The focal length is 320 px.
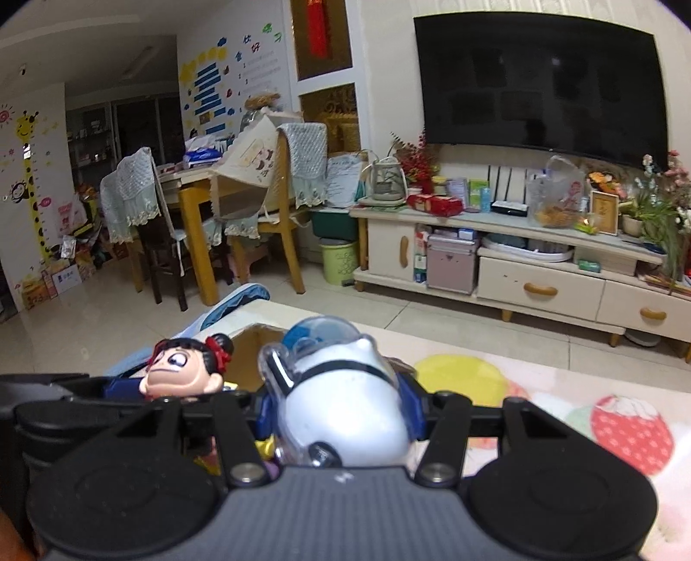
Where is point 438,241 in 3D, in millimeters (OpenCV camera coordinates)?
(365, -241, 1208)

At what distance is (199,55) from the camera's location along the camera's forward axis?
6.054ft

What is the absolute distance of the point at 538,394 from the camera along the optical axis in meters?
0.336

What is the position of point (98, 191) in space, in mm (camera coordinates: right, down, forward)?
(-2661, -1195, 2563)

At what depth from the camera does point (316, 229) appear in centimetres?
163.7

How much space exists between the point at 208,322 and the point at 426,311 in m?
0.965

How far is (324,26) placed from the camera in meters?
1.264

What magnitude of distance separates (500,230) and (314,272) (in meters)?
1.047

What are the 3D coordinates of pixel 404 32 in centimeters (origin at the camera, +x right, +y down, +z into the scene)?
(28.2, -128.4, 110.9)

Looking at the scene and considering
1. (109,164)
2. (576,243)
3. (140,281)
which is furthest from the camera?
(109,164)

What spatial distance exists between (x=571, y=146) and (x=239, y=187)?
151.3cm

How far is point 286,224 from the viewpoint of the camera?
149.6 centimetres

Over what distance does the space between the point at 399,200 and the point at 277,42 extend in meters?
1.354

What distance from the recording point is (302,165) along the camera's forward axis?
1.380m

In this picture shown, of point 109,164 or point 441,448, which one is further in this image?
point 109,164

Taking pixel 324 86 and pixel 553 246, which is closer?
pixel 553 246

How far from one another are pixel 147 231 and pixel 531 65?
197.3cm

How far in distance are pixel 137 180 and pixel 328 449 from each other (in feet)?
5.112

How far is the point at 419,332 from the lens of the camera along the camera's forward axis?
122.0 centimetres

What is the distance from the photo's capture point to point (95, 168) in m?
2.792

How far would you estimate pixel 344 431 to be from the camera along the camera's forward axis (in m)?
0.092

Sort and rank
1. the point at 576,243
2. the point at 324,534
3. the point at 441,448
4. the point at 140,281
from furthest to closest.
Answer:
the point at 140,281 > the point at 576,243 > the point at 441,448 > the point at 324,534

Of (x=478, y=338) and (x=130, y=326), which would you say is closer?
(x=478, y=338)
